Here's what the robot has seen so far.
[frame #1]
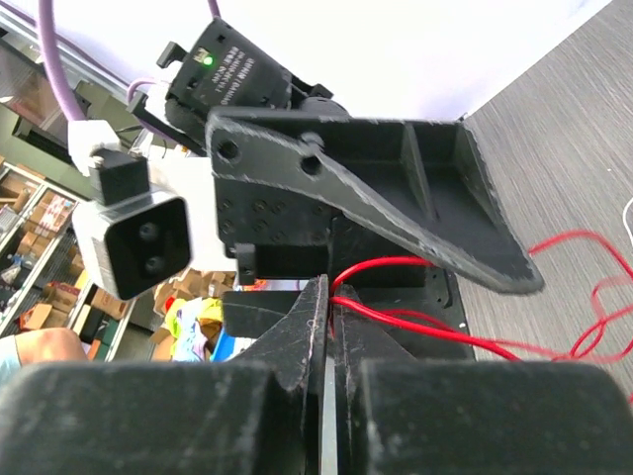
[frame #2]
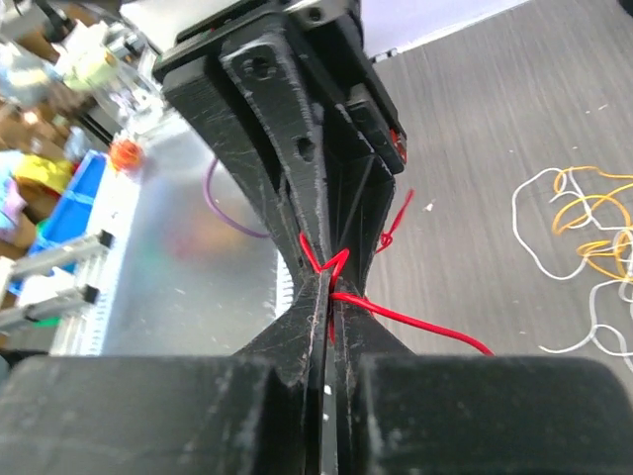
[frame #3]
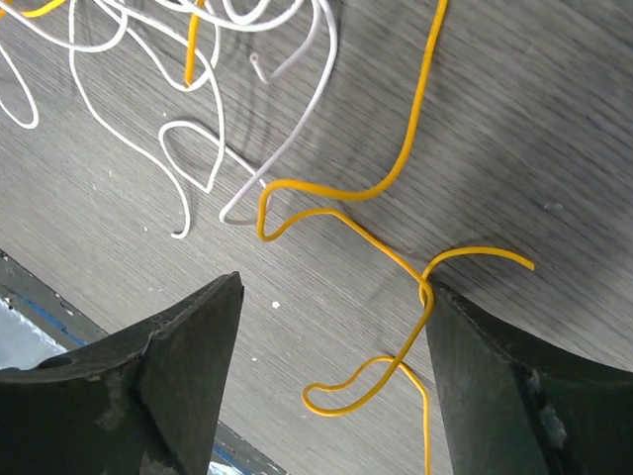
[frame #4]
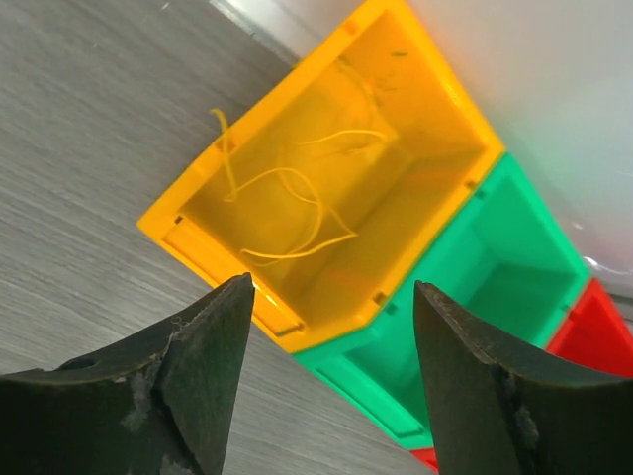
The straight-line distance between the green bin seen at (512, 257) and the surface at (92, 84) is 31.4 cm.
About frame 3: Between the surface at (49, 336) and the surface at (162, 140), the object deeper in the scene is the surface at (49, 336).
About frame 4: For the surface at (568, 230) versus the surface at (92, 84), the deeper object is the surface at (568, 230).
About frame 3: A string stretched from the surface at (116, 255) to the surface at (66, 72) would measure 11.5 cm.
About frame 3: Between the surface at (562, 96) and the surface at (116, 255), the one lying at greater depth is the surface at (116, 255).
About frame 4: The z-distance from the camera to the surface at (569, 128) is 24.6 cm.
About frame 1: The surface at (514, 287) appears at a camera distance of 11.2 cm.
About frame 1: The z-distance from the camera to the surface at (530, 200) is 52.4 cm.
